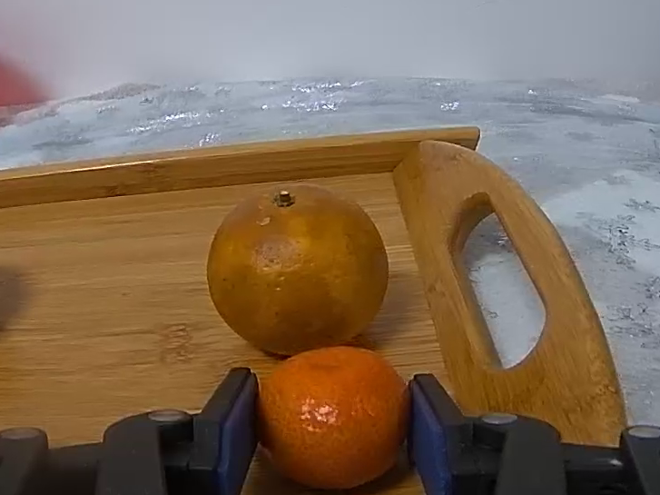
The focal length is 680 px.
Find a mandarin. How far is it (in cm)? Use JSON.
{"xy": [333, 415], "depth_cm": 12.6}
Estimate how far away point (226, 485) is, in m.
0.096
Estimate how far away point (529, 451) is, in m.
0.086
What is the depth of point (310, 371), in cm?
13.2
